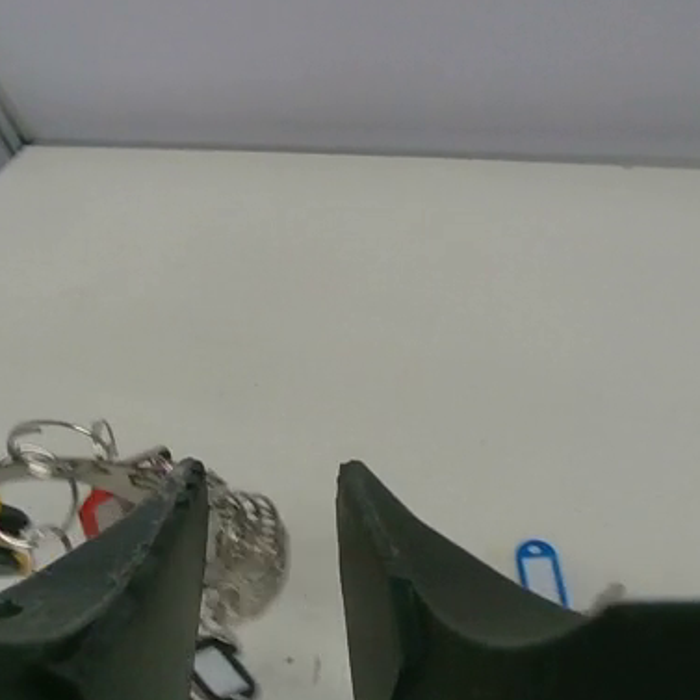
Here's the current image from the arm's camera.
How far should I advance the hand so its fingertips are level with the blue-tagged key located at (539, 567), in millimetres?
94 millimetres
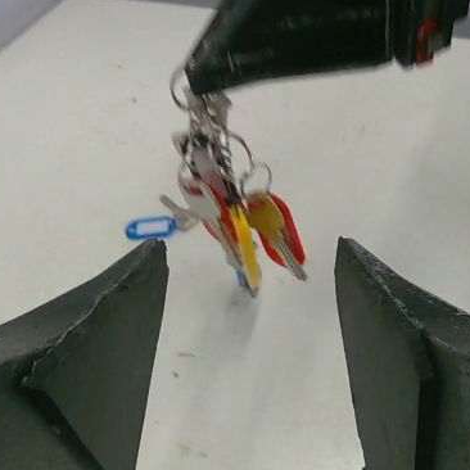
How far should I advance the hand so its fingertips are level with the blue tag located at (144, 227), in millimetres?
189 millimetres
